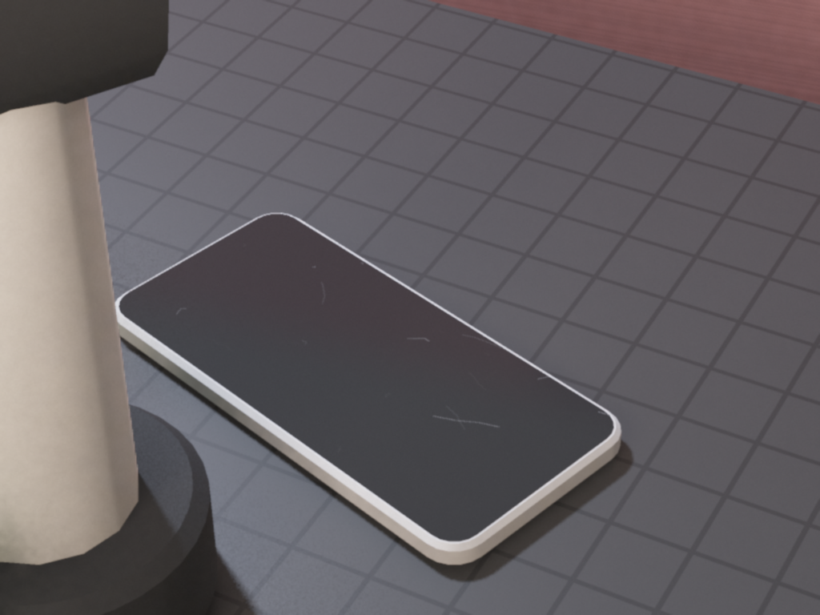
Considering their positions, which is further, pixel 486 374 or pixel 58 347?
pixel 486 374

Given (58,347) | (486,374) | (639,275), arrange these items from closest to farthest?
1. (58,347)
2. (486,374)
3. (639,275)

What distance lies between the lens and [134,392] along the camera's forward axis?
1.982 ft

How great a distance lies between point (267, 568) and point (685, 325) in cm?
15.6

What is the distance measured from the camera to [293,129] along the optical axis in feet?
2.325

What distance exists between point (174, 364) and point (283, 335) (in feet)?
0.110

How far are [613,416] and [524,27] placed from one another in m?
0.221

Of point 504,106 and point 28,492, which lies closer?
point 28,492

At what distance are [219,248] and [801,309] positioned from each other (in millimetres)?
180

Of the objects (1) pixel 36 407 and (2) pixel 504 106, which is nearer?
(1) pixel 36 407

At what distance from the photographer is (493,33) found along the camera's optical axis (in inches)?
29.72

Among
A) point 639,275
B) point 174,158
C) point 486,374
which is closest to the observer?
point 486,374

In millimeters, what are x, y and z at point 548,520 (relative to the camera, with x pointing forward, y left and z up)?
(561, -38, -58)

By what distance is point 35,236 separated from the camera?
445 mm

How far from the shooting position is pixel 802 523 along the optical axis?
1.833ft

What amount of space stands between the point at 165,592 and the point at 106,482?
1.24 inches

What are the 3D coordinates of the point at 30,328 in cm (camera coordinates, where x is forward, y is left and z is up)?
(45.9, 8.4, -0.5)

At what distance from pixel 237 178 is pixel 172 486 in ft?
0.608

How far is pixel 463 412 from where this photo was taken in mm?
583

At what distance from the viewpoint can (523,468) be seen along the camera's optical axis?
1.854 feet

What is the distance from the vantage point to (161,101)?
72.3 cm

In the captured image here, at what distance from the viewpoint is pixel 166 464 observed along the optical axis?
530mm

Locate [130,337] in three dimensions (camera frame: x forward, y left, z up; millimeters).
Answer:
(617, 83, -9)
